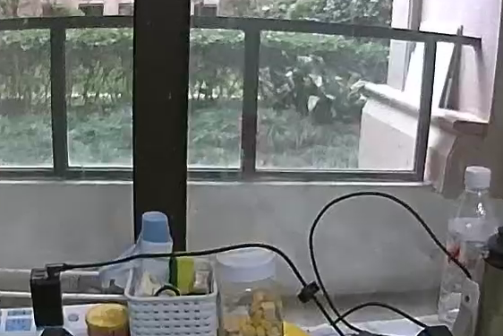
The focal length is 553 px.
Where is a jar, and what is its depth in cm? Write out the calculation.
Pixel: (250, 308)
Edge pixels: (218, 305), (279, 300)
Size in the image = sqrt((279 - 218)^2 + (305 - 300)^2) = 61 px
Physical size: about 6.6 cm
Distance from the camera = focal length * physical size / size in the image = 553 * 6.6 / 61 = 59.8 cm
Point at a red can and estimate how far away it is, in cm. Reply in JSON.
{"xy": [109, 335], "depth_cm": 59.6}
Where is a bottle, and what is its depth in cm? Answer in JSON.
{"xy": [468, 246], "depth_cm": 61.7}
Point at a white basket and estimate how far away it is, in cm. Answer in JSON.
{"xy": [173, 335], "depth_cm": 57.0}
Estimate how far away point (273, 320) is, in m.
0.59
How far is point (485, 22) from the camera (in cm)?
70.7
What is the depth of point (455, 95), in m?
0.73
